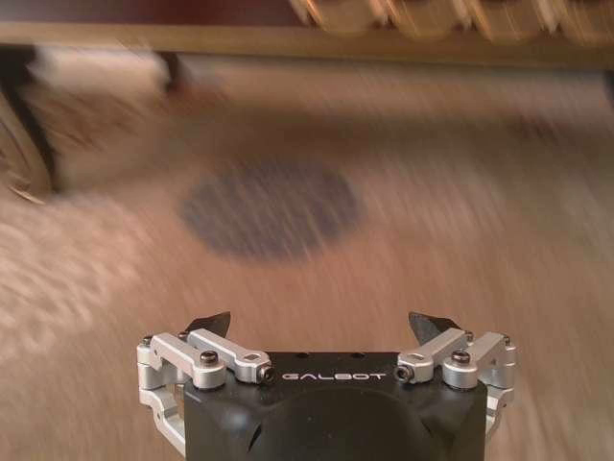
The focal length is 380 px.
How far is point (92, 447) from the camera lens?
38.3 centimetres

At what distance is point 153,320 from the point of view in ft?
1.710
